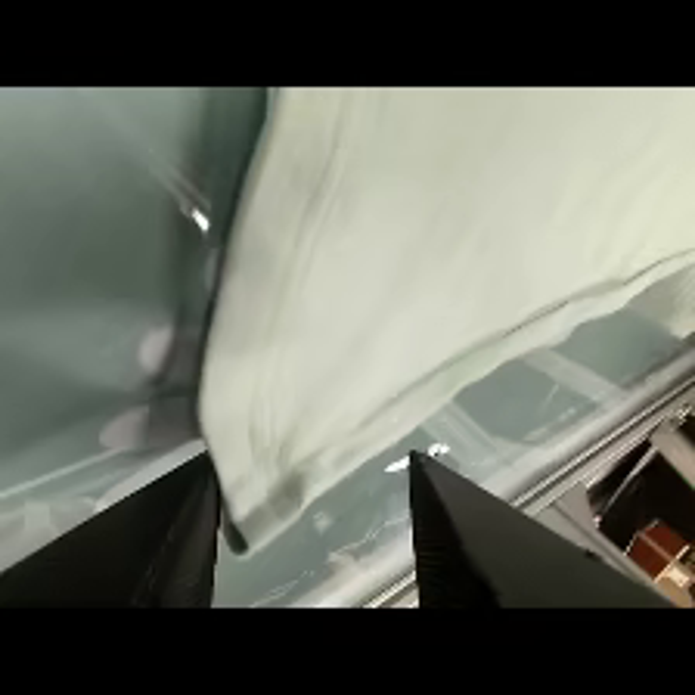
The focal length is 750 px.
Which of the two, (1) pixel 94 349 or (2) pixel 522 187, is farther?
(2) pixel 522 187

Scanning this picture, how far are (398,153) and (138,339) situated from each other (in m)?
0.07

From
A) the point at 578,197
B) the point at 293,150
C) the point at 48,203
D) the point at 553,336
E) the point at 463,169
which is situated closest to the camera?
the point at 48,203

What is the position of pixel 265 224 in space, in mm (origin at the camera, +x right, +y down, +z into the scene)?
(-11, -25, 141)

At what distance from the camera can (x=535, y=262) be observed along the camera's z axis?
0.23 metres

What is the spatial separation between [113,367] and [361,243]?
0.06 metres

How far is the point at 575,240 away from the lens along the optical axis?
0.24 m

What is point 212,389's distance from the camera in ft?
0.54

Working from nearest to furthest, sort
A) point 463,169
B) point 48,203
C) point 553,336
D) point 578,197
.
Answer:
point 48,203 < point 463,169 < point 578,197 < point 553,336

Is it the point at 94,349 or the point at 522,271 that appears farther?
the point at 522,271

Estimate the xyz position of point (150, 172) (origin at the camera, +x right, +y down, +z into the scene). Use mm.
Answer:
(-27, -29, 115)

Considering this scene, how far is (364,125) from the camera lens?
141 millimetres

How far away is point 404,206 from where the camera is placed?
0.17 metres

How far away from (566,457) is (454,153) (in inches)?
11.85

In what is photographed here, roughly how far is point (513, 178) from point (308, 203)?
0.07 meters

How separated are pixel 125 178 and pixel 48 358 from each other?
3.6cm

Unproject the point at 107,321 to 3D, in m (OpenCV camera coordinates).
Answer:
(-0.038, -0.007, 0.131)

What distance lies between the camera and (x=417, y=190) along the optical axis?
0.542 ft

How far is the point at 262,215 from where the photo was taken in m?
0.14

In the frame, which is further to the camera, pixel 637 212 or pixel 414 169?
pixel 637 212

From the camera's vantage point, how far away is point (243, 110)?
0.12 metres

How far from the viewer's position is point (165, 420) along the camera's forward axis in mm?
161

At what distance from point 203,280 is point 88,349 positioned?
0.96 inches
